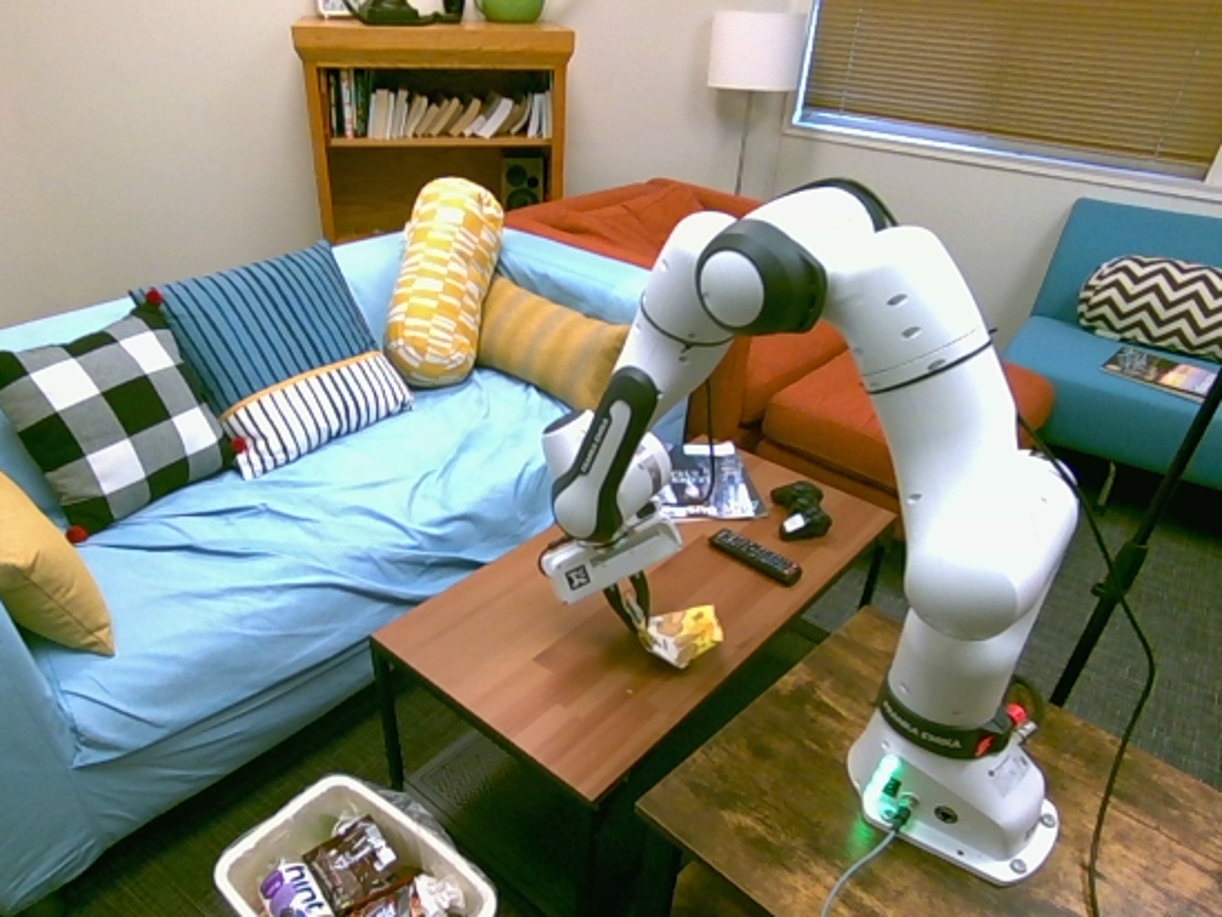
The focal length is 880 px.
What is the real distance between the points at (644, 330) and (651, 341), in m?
0.015
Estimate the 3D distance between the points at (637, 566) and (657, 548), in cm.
3.9
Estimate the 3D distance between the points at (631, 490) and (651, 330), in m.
0.218
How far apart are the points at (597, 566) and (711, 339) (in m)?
0.427
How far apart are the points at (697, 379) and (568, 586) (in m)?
0.399
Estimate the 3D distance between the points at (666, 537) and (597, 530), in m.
0.226
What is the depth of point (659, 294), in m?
0.927
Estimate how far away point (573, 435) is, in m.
1.162
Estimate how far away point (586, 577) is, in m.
1.261
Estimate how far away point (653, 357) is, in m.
0.957
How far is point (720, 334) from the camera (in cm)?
92.9
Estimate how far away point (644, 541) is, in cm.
126.9
